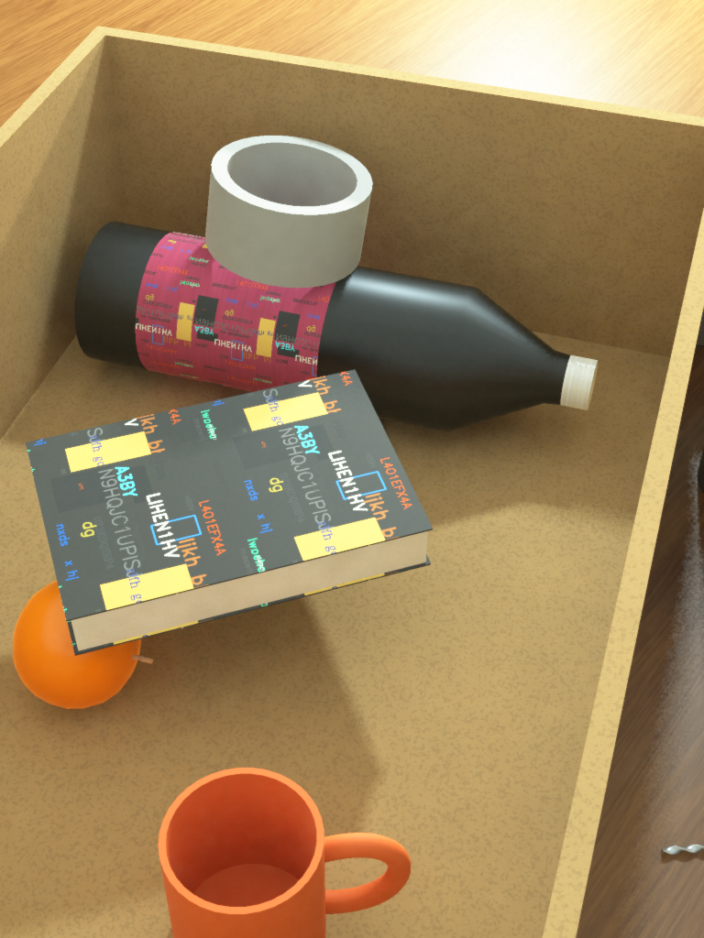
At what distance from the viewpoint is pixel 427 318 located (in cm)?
79.3

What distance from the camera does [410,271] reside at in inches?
36.11

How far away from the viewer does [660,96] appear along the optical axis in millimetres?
1153

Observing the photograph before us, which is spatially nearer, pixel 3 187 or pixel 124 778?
pixel 124 778

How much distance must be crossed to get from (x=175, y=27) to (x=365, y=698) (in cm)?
76.1

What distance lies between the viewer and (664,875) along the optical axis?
635 mm

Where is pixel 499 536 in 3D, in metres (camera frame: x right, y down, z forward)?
(0.083, 0.038, 0.785)

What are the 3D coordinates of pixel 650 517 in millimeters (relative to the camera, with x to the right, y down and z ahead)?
(121, 20, 563)

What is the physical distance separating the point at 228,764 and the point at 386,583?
0.141 m

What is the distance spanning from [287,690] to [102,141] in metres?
0.395

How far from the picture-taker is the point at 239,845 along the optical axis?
61.9 centimetres

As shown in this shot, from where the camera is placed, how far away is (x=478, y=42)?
4.006 feet

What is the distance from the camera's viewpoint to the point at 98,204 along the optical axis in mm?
906

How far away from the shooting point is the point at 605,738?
0.485m

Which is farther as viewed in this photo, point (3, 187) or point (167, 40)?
point (167, 40)

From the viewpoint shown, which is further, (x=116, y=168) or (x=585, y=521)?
(x=116, y=168)

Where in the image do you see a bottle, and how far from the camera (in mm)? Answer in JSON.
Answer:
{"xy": [316, 332], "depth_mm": 803}

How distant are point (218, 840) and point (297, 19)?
858 millimetres
